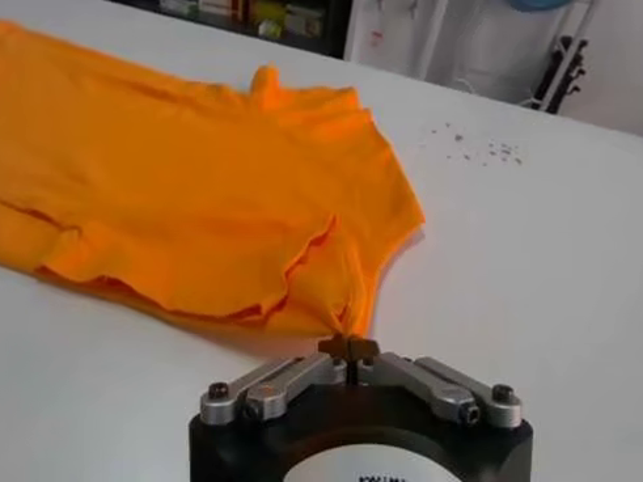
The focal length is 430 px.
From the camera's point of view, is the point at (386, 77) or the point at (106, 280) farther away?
point at (386, 77)

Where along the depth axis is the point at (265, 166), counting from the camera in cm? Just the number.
38.7

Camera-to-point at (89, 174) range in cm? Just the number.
34.1

